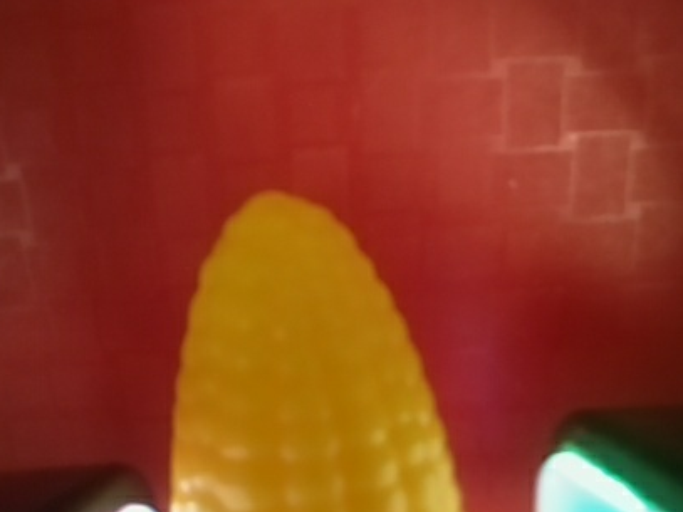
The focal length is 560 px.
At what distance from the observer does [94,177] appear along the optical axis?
6.5 centimetres

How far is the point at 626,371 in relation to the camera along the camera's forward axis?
0.226ft

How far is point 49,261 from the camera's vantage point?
0.221ft

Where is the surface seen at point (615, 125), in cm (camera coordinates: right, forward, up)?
(3.1, 6.2, 1.5)

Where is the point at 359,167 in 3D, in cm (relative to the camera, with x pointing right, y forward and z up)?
(0.2, 6.4, 1.0)

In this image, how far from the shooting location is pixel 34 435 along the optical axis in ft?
0.24

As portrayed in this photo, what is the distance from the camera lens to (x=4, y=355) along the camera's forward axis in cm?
7.0

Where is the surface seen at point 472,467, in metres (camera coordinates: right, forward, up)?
(0.018, 0.073, -0.029)

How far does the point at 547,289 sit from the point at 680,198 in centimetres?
1.9

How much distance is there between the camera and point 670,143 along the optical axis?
6.2 centimetres

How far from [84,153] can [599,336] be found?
6.6 cm

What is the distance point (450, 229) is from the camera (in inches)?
2.57

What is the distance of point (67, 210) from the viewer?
0.07m

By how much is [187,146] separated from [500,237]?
0.124ft

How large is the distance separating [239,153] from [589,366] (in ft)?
0.17

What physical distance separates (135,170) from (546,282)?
0.165 ft

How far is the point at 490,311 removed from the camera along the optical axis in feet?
0.22

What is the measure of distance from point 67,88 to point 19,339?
0.03 m
